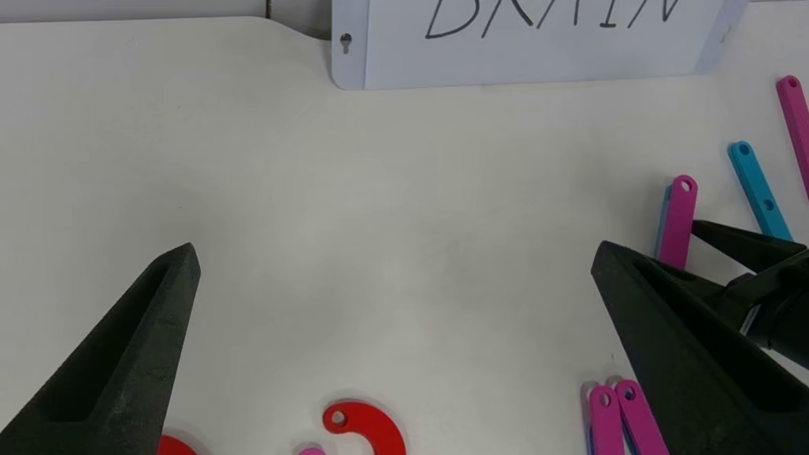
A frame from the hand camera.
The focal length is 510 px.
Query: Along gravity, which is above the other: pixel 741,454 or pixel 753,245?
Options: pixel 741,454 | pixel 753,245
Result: pixel 741,454
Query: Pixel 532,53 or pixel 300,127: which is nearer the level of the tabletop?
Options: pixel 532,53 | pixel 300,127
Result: pixel 300,127
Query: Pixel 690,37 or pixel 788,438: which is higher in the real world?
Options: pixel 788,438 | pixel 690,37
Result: pixel 788,438
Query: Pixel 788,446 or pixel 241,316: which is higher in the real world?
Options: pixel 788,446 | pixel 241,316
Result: pixel 788,446
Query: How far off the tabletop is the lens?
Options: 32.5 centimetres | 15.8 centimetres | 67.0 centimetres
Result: 32.5 centimetres
